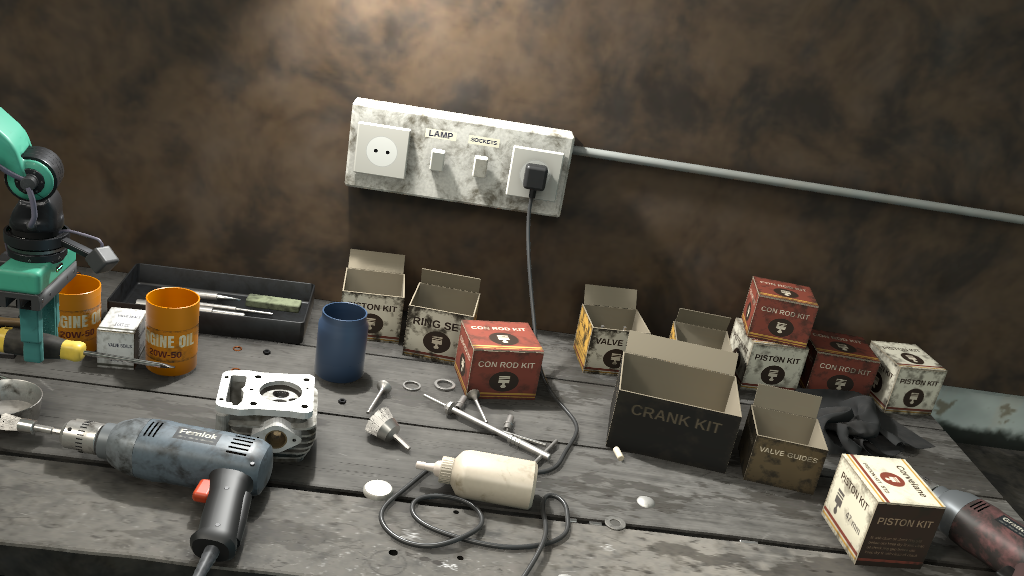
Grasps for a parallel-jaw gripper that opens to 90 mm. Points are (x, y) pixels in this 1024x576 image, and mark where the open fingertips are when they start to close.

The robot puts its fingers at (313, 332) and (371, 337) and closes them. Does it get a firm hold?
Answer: Yes

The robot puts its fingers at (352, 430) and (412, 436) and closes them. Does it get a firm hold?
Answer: Yes

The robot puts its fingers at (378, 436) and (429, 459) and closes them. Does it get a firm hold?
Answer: No

